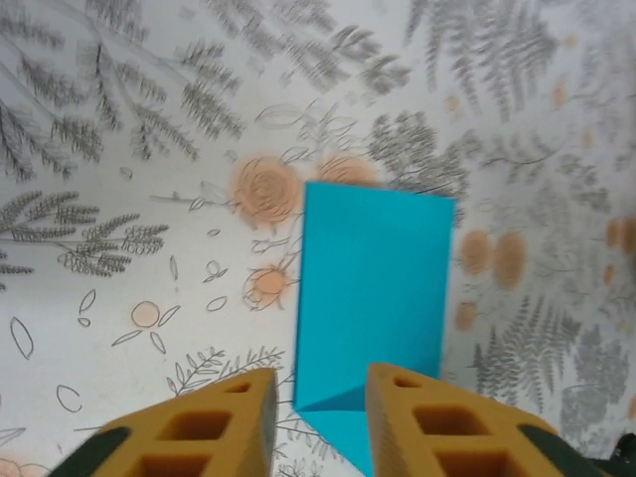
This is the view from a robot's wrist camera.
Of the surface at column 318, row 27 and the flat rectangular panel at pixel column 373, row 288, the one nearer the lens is the surface at column 318, row 27.
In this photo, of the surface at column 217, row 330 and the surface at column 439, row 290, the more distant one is the surface at column 439, row 290.
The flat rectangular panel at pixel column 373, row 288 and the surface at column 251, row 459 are 137 mm apart.
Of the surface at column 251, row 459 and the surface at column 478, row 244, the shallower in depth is the surface at column 251, row 459.
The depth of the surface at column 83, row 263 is 125 mm.
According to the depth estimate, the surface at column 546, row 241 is 293 mm from the camera.
